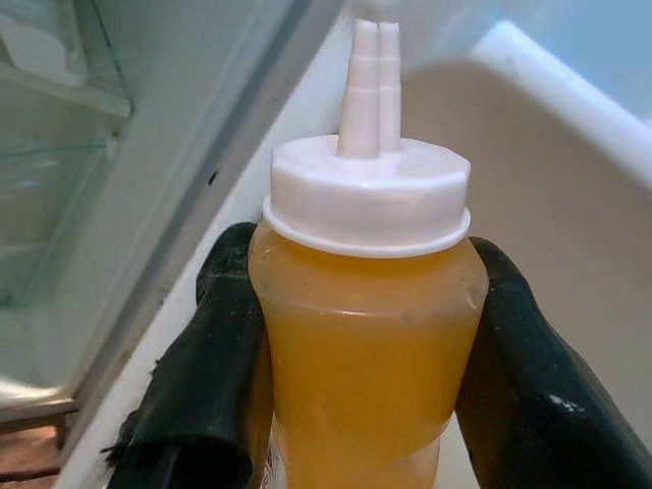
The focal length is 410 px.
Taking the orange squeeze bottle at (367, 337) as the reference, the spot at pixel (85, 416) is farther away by 9.9 inches.
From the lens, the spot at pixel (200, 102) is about 9.0 inches away.
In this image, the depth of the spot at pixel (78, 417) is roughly 12.5 inches.
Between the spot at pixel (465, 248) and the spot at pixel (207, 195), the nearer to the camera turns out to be the spot at pixel (465, 248).
